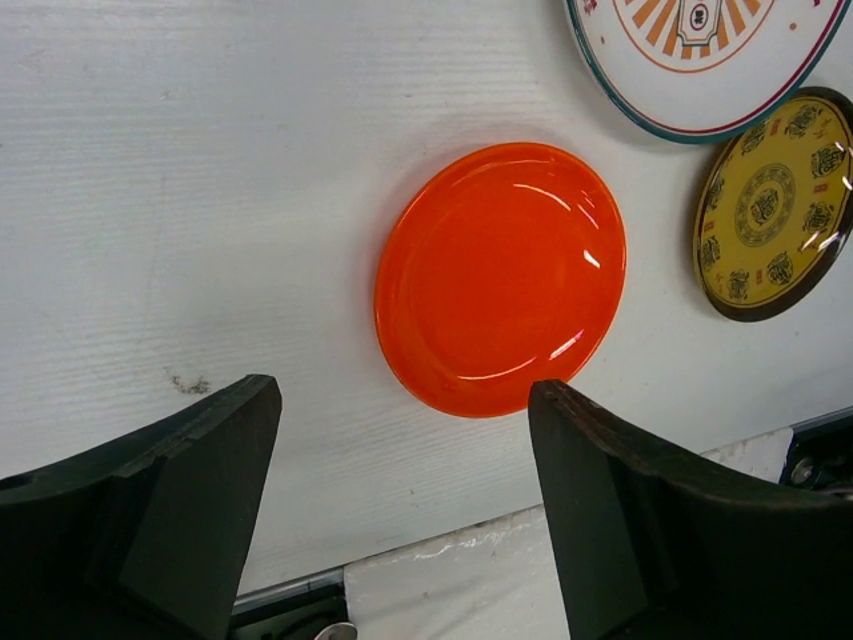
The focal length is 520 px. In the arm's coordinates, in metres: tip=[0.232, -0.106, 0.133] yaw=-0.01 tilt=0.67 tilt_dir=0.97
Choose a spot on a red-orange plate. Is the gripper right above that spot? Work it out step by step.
Red-orange plate: pixel (501, 274)
Going straight down, the gripper lands at: (312, 288)
Offset right in the image ≈ 0.100 m
Offset up in the image ≈ 0.000 m
Image right, in the arm's axes = (cos(yaw), sin(yaw)) = (cos(-0.01), sin(-0.01)) = (1.000, -0.010)
Image up, in the arm's axes = (-sin(yaw), cos(yaw)) = (0.010, 1.000)
Move = offset right · image right + offset up · image up = 0.100 · (1.000, -0.010) + 0.000 · (0.010, 1.000) = (0.100, -0.001) m
New position = tip + move = (0.232, -0.106) + (0.100, -0.001) = (0.332, -0.107) m
Distance to move = √(0.100² + (-0.001)²) = 0.100 m
Lined up (within 0.02 m)? 0.100 ≥ 0.02, so no
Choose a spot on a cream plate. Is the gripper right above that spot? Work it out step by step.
Cream plate: pixel (695, 70)
Going straight down, the gripper lands at: (312, 288)
Offset right in the image ≈ 0.217 m
Offset up in the image ≈ 0.105 m
Image right, in the arm's axes = (cos(yaw), sin(yaw)) = (cos(-0.01), sin(-0.01)) = (1.000, -0.010)
Image up, in the arm's axes = (-sin(yaw), cos(yaw)) = (0.010, 1.000)
Move = offset right · image right + offset up · image up = 0.217 · (1.000, -0.010) + 0.105 · (0.010, 1.000) = (0.218, 0.103) m
New position = tip + move = (0.232, -0.106) + (0.218, 0.103) = (0.450, -0.003) m
Distance to move = √(0.218² + 0.103²) = 0.241 m
Lined up (within 0.02 m)? 0.241 ≥ 0.02, so no
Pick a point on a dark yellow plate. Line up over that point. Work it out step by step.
Dark yellow plate: pixel (775, 220)
Going straight down, the gripper lands at: (312, 288)
Offset right in the image ≈ 0.314 m
Offset up in the image ≈ 0.017 m
Image right, in the arm's axes = (cos(yaw), sin(yaw)) = (cos(-0.01), sin(-0.01)) = (1.000, -0.010)
Image up, in the arm's axes = (-sin(yaw), cos(yaw)) = (0.010, 1.000)
Move = offset right · image right + offset up · image up = 0.314 · (1.000, -0.010) + 0.017 · (0.010, 1.000) = (0.314, 0.014) m
New position = tip + move = (0.232, -0.106) + (0.314, 0.014) = (0.546, -0.092) m
Distance to move = √(0.314² + 0.014²) = 0.314 m
Already lined up (within 0.02 m)? 0.314 ≥ 0.02, so no
